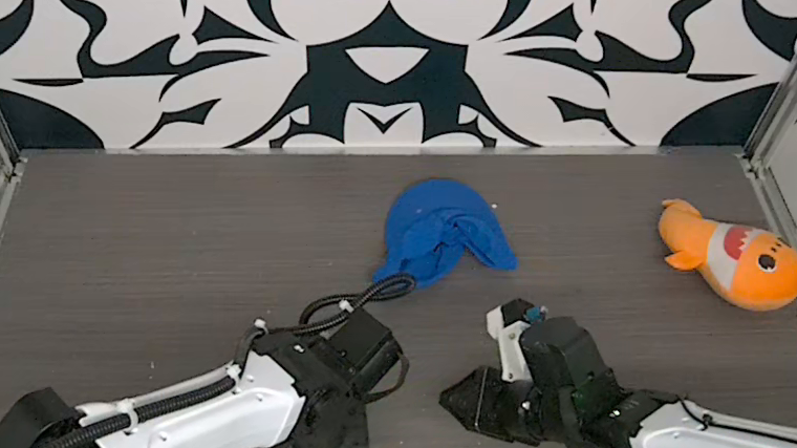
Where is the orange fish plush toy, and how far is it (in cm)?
(754, 268), 99.8 cm
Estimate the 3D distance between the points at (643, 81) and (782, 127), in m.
0.231
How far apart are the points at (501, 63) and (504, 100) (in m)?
0.070
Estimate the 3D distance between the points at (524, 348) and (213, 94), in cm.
67.3
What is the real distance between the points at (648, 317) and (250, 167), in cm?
63.1
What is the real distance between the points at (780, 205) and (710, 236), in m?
0.287
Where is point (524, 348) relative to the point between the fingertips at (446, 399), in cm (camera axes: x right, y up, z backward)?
5.3, 8.2, 16.9
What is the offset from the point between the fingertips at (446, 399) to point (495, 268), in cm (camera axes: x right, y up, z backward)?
8.8, 14.2, -17.6
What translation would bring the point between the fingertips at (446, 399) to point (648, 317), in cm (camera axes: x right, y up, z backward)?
28.5, 7.8, -14.4
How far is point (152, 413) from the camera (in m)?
0.523
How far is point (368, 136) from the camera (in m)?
1.257
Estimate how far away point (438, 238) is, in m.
1.073
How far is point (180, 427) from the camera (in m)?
0.525
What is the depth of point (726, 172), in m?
1.259
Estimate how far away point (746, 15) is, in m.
1.113
